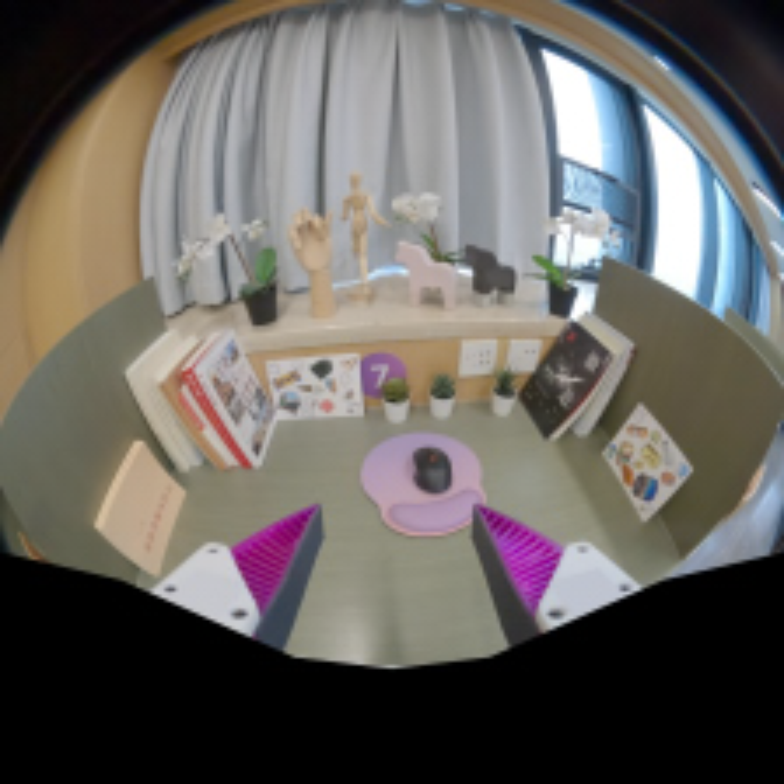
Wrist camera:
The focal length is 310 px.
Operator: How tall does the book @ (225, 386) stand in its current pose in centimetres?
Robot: 23.1 centimeters.
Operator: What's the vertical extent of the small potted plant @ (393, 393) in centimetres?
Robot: 9.5 centimeters.
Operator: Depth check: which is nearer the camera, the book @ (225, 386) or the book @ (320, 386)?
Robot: The book @ (225, 386).
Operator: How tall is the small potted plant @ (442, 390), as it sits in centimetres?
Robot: 9.3 centimeters.
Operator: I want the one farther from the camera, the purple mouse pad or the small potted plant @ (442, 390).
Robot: The small potted plant.
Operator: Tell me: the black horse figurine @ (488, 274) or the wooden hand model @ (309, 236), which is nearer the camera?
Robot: The wooden hand model.
